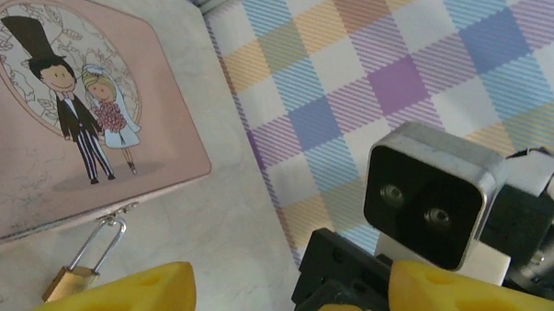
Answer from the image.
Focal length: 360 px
If the robot kept only the left half of the image, would the part of the pink box at x=138, y=81 still be visible?
A) no
B) yes
B
Does hugging the left side of the frame give more or less clearance from the brass padlock at x=64, y=281 than hugging the right side?
A) more
B) less
B
